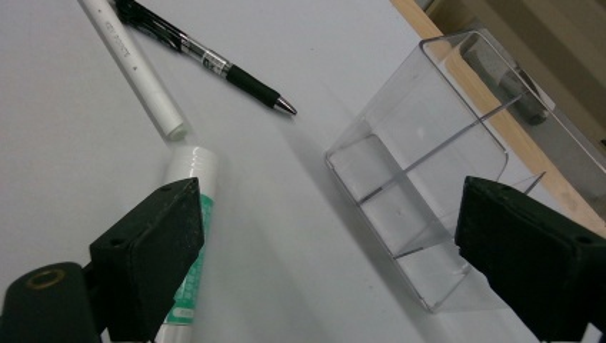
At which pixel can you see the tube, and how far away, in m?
(195, 165), 0.154 m

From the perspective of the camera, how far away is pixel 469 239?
0.09 meters

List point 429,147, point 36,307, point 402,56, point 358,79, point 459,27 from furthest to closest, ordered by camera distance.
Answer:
point 459,27, point 402,56, point 358,79, point 429,147, point 36,307

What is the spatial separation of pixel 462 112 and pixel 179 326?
147mm

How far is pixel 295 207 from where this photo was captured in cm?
19.3

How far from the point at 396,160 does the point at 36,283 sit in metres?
0.16

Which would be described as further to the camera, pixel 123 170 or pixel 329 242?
pixel 329 242

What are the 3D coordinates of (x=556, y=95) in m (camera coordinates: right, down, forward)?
(0.906, -0.272, 1.098)

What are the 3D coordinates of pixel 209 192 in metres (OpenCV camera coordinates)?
(-0.046, 0.010, 0.154)

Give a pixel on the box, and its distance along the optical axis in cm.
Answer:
(422,165), 16.1 cm

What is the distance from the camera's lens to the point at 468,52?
0.556ft

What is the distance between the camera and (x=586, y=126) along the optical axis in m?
1.06

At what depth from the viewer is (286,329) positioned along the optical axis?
15.9 centimetres

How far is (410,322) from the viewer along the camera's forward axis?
0.19 meters

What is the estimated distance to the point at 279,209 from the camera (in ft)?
0.62

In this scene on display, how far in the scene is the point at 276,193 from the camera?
19.2 cm

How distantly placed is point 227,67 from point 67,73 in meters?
0.09

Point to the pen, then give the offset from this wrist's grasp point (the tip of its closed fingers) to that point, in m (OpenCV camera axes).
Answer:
[213, 60], offset (-0.069, -0.081, 0.097)

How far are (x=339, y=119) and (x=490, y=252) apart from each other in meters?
0.17

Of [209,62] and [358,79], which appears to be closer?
[209,62]
